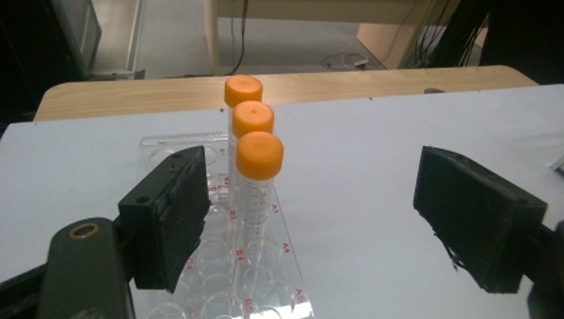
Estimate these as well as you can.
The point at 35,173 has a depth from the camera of 0.24 m.
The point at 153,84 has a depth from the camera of 0.38 m.
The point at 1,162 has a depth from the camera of 0.24 m.
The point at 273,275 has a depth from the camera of 0.14 m.
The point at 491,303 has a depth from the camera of 0.22 m.
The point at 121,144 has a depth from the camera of 0.28 m.
